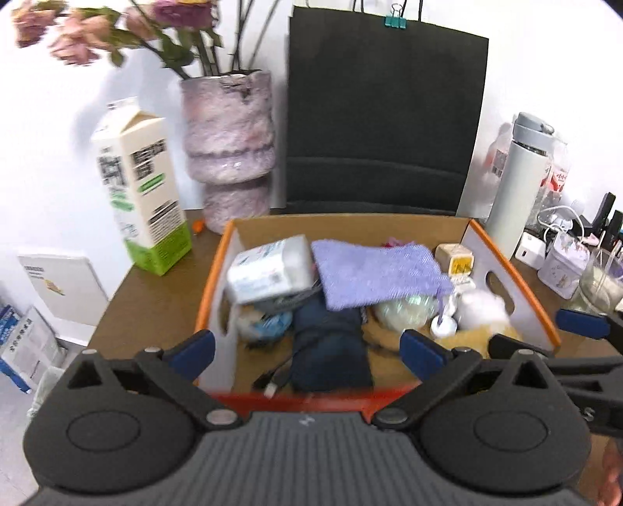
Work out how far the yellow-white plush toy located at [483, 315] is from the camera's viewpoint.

10.1 inches

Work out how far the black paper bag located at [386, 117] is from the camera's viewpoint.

12.8 inches

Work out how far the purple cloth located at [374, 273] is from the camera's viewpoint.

11.2 inches

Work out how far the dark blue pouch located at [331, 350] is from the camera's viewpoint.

9.7 inches

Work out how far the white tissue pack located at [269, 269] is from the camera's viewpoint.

10.6 inches

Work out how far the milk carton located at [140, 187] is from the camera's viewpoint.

11.4 inches

